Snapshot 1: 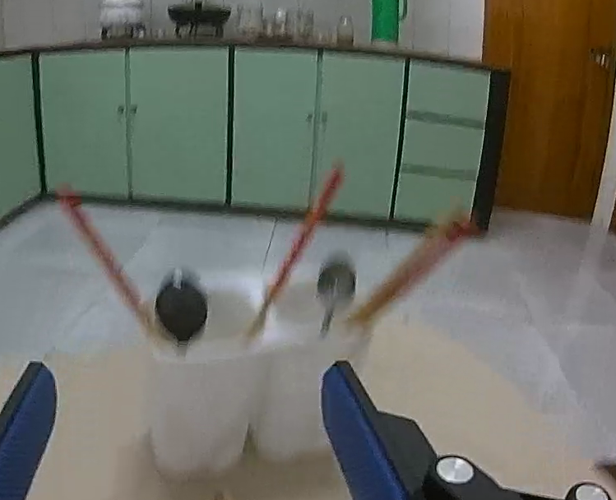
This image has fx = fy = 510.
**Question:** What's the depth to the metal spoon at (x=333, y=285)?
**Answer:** 349 mm.

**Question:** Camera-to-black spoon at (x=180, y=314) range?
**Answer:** 310 mm.

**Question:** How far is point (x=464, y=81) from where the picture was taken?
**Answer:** 1939 mm.

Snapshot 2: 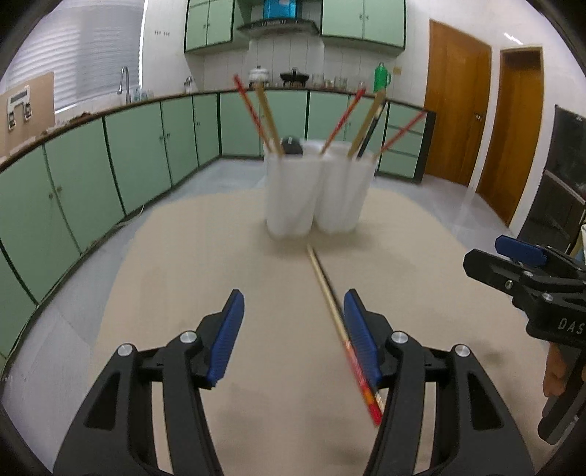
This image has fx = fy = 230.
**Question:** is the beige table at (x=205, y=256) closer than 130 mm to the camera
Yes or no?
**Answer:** No.

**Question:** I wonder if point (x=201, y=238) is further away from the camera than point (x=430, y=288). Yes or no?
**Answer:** Yes.

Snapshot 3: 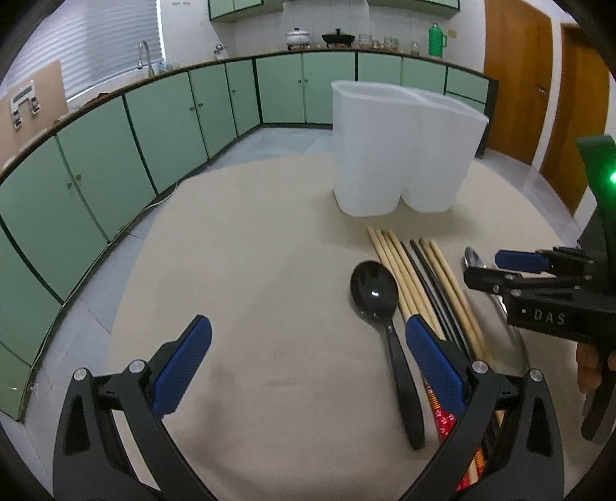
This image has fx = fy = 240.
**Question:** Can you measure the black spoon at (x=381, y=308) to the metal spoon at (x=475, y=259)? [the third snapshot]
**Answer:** 107 mm.

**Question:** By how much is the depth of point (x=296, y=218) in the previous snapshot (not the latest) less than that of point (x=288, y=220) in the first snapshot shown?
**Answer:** 1910 mm.

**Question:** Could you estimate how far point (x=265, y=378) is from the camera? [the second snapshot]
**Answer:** 159 mm.

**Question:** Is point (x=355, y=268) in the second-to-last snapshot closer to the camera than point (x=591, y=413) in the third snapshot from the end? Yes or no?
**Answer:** Yes.

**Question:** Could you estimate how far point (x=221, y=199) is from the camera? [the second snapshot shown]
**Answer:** 392 mm.

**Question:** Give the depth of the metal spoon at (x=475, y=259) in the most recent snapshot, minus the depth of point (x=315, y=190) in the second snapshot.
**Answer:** -102 mm.

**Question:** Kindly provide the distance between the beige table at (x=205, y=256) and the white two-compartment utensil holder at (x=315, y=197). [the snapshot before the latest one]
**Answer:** 160 mm.

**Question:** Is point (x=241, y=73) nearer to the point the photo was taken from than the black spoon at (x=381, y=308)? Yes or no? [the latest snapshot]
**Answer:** No.

